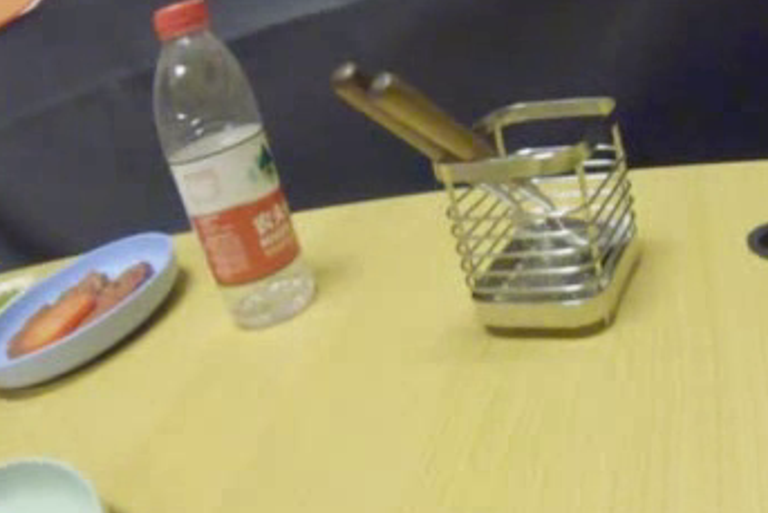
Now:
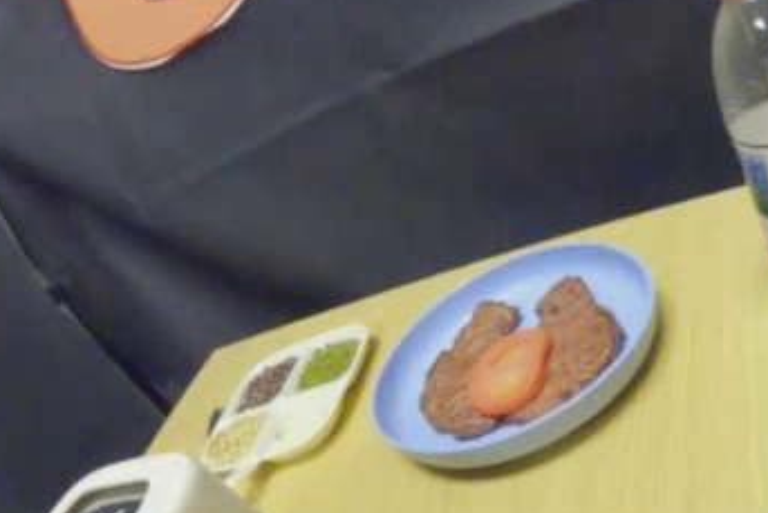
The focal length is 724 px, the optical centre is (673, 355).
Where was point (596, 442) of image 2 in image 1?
[75, 385]
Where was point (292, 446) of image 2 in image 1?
out of view
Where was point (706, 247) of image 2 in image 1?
hidden
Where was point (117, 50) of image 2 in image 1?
out of view
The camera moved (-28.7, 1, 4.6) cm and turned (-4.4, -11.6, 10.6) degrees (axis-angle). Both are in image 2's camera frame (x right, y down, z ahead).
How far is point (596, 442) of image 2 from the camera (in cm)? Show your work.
Match in image 1: (75, 385)
Lens distortion: too large to triangulate
Depth ≈ 40.5 cm
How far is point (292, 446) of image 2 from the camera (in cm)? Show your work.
Match in image 1: out of view, so can't triangulate
Depth ≈ 48.4 cm
